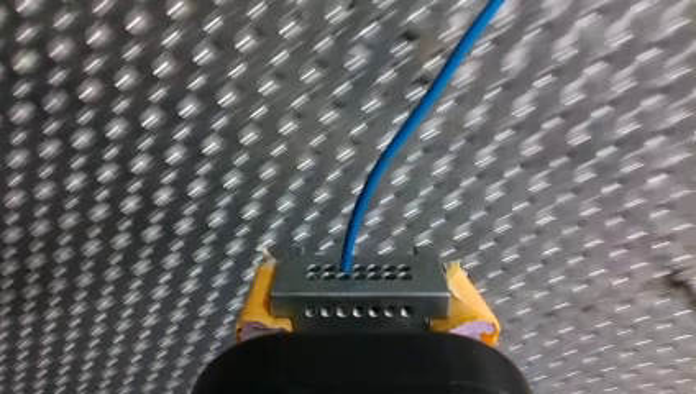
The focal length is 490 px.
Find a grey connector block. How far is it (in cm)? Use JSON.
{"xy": [383, 299], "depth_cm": 11.1}
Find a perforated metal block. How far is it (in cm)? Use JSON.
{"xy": [201, 114], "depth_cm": 22.5}
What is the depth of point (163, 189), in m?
0.251
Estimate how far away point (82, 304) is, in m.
0.308
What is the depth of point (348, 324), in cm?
11.3
